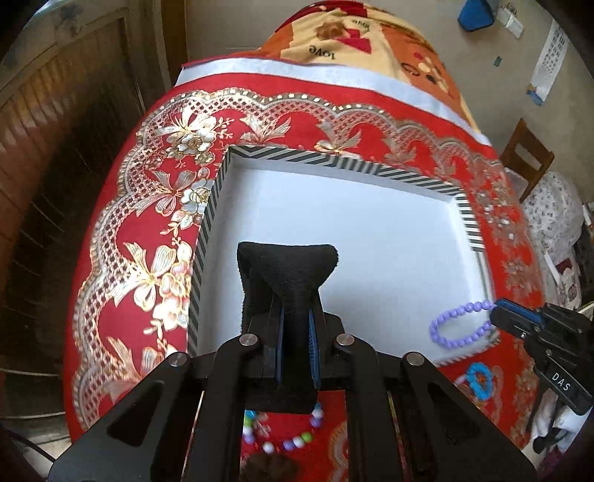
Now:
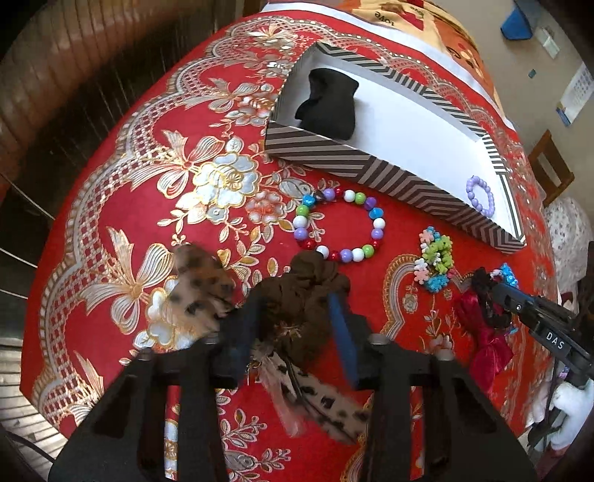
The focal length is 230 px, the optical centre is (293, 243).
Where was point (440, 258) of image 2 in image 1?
hidden
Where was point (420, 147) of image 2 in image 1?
[374, 275]
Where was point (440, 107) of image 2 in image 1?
[401, 181]
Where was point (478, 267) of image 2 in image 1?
hidden
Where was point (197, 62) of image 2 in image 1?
[111, 207]
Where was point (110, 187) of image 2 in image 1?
[95, 395]
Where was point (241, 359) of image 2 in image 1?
on the gripper
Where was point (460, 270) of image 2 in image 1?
hidden
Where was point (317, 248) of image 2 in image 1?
[265, 445]
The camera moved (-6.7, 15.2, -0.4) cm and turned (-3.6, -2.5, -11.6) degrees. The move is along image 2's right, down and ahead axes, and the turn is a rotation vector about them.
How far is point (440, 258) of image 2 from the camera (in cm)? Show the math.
Match in image 1: hidden, so can't triangulate
Depth ≈ 17.2 cm
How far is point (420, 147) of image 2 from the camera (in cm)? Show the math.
Match in image 1: (374, 275)
Lens distortion: too large to triangulate
Depth ≈ 22.9 cm
